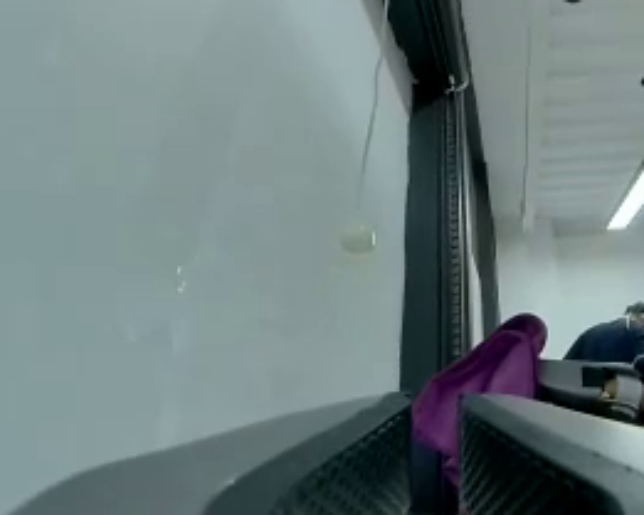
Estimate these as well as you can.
nearer item, pixel <435, 28> vs pixel <425, 99> - Pixel <435, 28>.
sensor-to-pixel <307, 257> distance - 363 mm.
sensor-to-pixel <625, 52> distance - 1199 mm.
nearer the camera, pixel <94, 218> or pixel <410, 198> - Pixel <94, 218>.
pixel <445, 20> distance to camera - 532 mm.
pixel <445, 20> distance from pixel <435, 28> - 23 mm.
